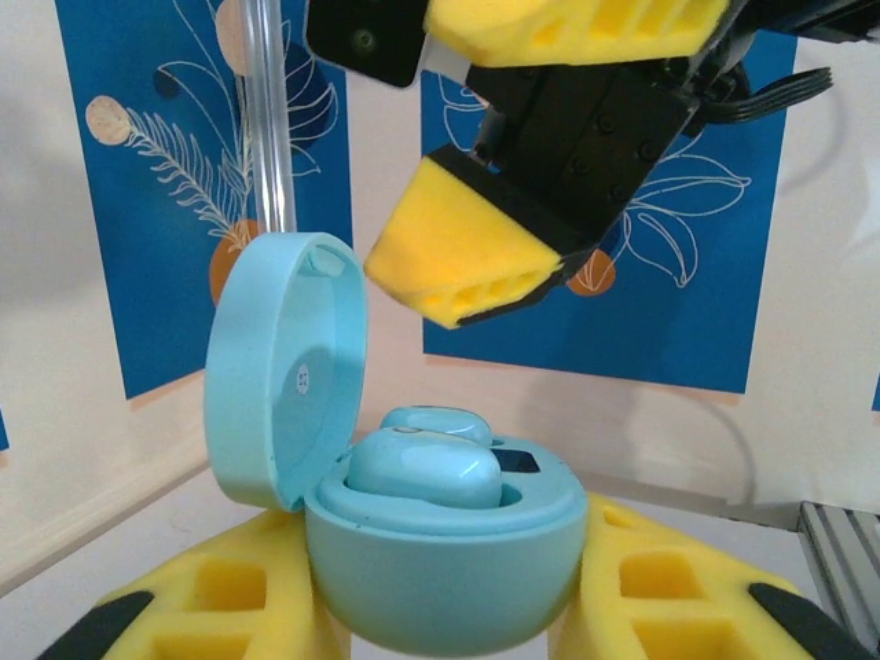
What is the longest dimension of the seated earbud at (437, 468)? No need to be exact.
Answer:
2 centimetres
The light blue charging case is how far from the camera? No need to be exact.
Answer:
6 centimetres
